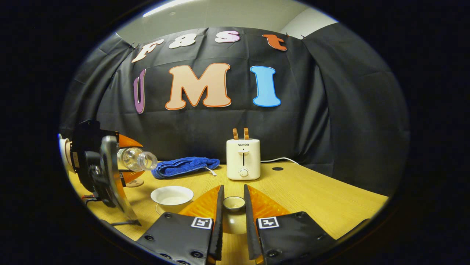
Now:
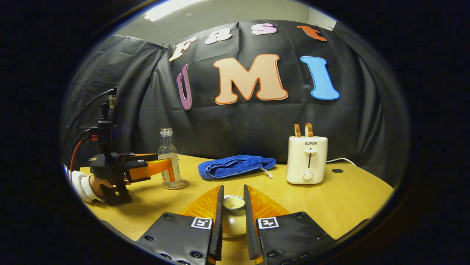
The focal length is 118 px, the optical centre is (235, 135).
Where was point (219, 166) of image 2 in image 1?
[168, 166]
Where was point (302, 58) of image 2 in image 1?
[251, 68]
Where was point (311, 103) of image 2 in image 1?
[252, 110]
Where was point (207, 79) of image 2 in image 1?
[161, 84]
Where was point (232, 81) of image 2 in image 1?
[182, 88]
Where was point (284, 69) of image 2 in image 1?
[233, 77]
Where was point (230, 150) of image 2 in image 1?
[177, 152]
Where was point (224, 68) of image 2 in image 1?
[177, 75]
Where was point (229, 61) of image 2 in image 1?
[183, 68]
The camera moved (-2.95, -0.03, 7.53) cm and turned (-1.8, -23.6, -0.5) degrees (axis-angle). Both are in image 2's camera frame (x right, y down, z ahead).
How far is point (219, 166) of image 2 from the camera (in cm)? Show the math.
Same point in image 1: (168, 166)
Lens distortion: too large to triangulate
Depth by eye ~ 44.1 cm
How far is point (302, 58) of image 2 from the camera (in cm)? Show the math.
Same point in image 1: (251, 68)
Lens distortion: too large to triangulate
Depth by eye ~ 47.6 cm
